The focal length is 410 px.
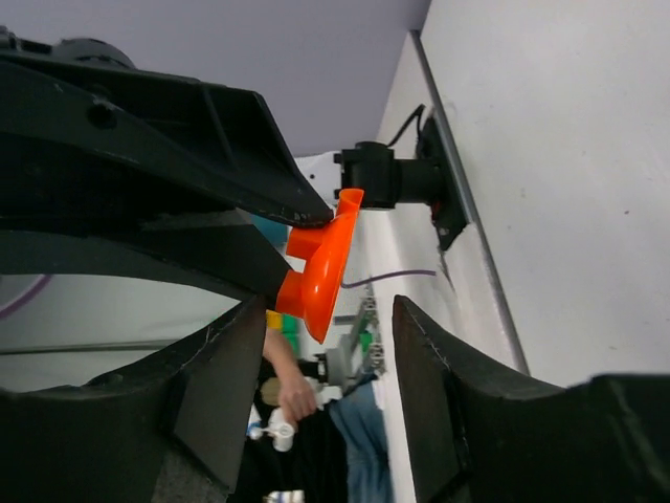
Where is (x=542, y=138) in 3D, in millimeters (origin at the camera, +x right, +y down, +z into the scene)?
(180, -100, 368)

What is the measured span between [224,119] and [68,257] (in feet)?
0.268

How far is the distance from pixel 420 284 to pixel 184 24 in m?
0.581

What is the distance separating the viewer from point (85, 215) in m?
0.169

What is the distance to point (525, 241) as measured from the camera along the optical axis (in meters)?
0.398

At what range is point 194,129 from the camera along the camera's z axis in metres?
0.163

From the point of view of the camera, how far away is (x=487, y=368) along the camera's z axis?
0.260 ft

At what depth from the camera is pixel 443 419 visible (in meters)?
0.066

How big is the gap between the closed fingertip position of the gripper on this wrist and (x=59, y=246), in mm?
105

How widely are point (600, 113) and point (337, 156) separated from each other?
30.5cm

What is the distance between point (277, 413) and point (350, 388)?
0.744 ft

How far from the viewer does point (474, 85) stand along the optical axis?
0.494 m

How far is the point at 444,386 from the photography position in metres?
0.068

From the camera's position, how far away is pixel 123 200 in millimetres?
174

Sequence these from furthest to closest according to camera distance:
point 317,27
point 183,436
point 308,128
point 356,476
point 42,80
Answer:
point 356,476 → point 308,128 → point 317,27 → point 42,80 → point 183,436

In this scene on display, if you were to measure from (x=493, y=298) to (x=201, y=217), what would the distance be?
353 millimetres

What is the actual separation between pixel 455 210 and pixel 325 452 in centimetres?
87.0

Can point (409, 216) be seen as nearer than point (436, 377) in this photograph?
No

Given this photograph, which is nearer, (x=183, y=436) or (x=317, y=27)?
(x=183, y=436)

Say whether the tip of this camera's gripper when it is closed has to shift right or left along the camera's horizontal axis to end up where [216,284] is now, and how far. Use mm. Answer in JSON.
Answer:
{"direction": "left", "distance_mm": 42}

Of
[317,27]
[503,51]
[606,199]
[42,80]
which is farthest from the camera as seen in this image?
[317,27]

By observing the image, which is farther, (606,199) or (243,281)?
(606,199)

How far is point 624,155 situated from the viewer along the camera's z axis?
28.2 cm

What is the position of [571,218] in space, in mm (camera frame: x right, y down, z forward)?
(186, -25, 334)

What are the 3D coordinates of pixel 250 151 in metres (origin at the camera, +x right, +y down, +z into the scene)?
(-0.036, -0.038, 0.161)

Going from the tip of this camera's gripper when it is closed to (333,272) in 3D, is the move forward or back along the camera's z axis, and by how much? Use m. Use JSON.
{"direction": "back", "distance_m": 0.025}

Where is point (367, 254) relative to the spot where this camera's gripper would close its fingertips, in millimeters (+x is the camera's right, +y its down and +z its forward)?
(70, -6, 940)
